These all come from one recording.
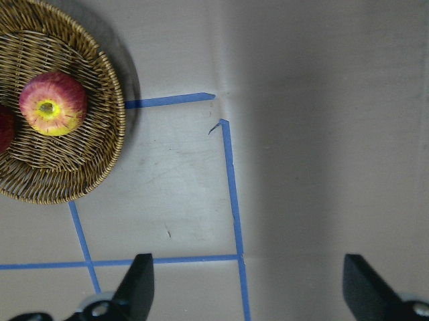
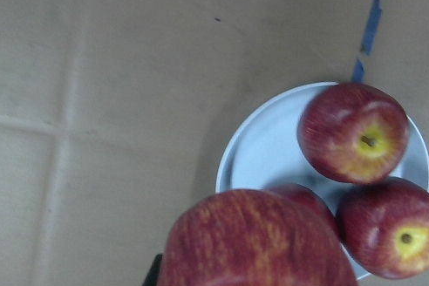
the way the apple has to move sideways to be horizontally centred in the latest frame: left.
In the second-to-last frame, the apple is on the left.
